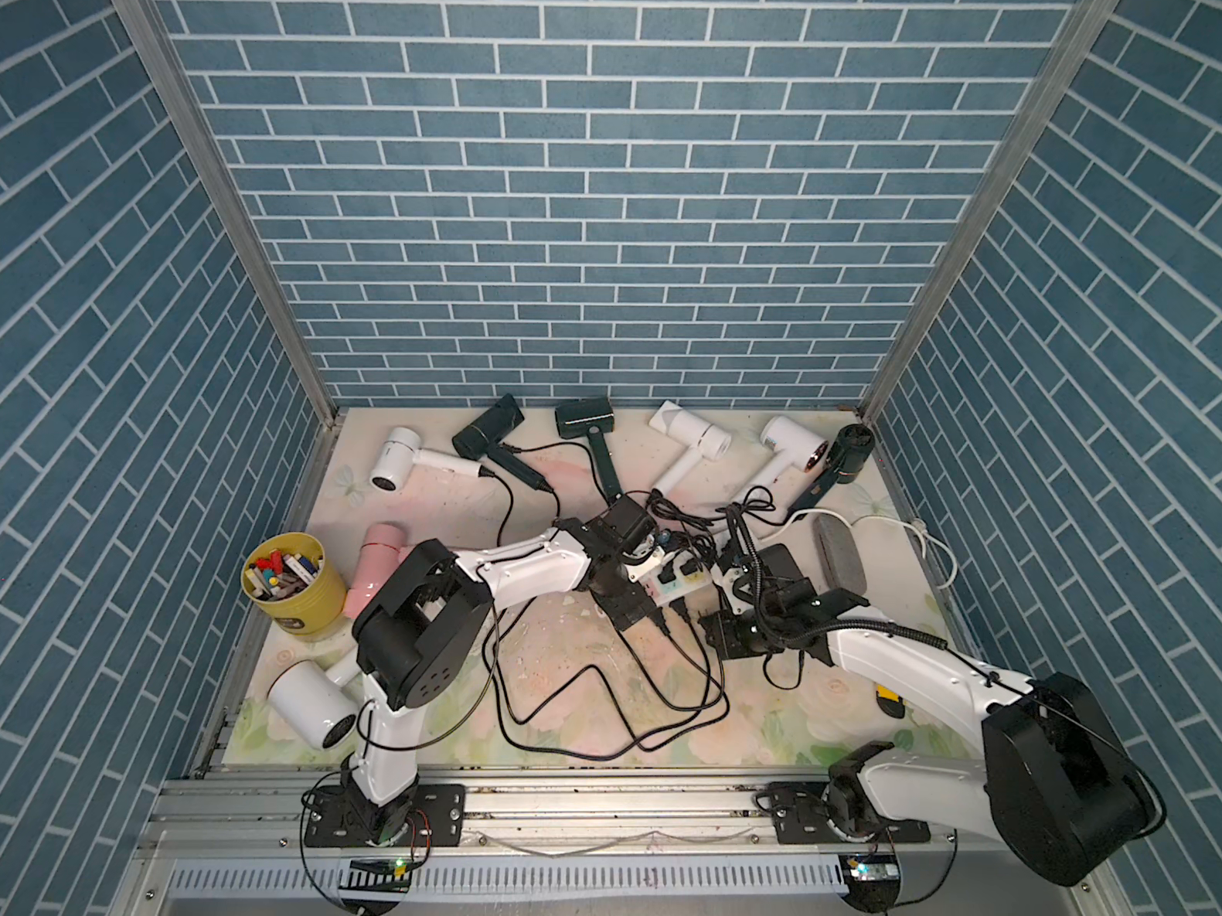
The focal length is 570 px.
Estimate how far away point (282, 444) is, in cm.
110.8
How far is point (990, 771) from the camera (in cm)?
44.6
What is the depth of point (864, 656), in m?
0.577
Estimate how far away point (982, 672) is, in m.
0.489
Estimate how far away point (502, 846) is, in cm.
73.6
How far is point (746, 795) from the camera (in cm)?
78.7
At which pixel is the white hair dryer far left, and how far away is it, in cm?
(403, 450), 109.3 cm
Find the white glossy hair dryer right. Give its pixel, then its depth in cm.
(790, 443), 112.5 cm
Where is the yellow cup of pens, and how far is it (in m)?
(291, 577), 0.876 m
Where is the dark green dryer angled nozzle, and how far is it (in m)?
(481, 437), 1.115 m
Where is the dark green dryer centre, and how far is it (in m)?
(593, 417), 1.141 m
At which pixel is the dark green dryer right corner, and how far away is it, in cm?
(845, 459), 106.8 cm
